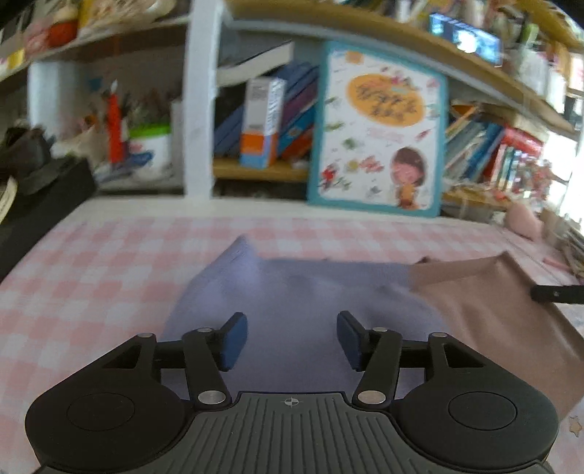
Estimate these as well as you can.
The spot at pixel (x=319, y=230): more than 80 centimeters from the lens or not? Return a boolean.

false

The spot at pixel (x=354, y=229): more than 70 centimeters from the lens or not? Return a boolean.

false

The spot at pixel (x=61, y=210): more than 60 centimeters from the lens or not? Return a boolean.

false

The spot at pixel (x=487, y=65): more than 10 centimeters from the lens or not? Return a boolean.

true

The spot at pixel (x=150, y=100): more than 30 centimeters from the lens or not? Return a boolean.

true

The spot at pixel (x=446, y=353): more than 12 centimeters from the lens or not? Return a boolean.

false

